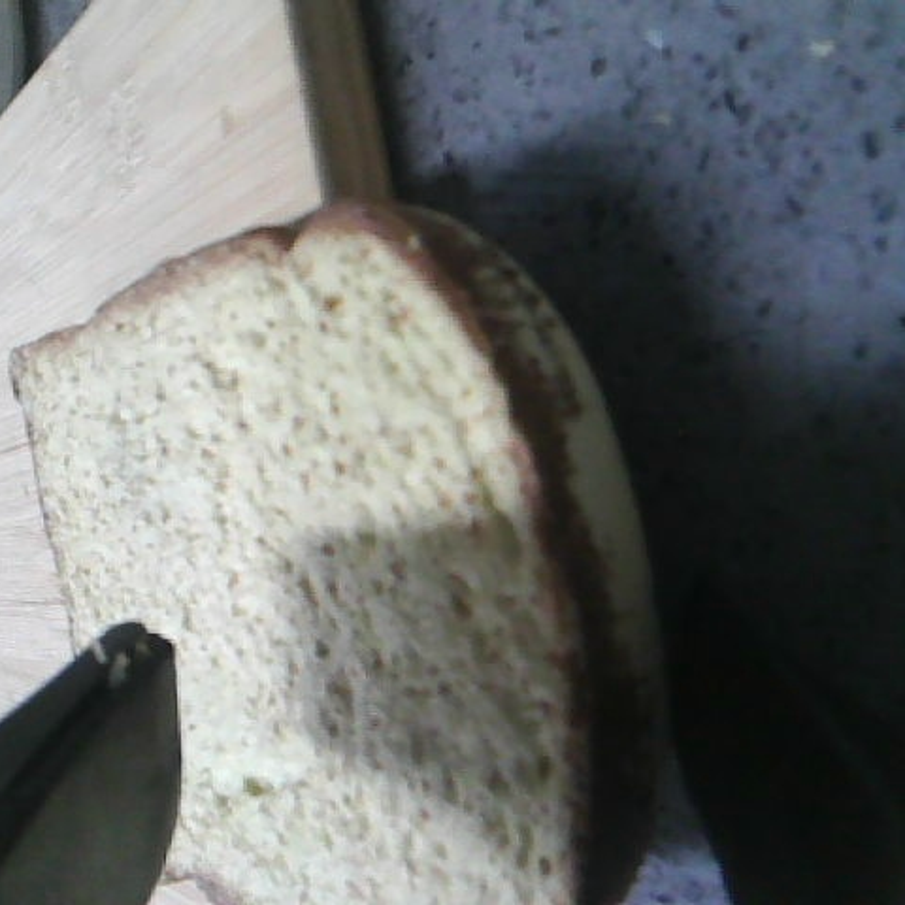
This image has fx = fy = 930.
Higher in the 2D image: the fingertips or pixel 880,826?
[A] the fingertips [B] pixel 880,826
A

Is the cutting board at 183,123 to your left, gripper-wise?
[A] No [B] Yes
B

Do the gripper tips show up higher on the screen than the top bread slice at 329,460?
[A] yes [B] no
B

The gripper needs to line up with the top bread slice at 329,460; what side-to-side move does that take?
left by 1.3 centimeters

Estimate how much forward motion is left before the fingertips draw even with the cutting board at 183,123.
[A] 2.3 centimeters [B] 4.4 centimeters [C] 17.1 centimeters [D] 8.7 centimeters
D

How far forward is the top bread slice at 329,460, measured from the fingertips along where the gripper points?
1.9 centimeters

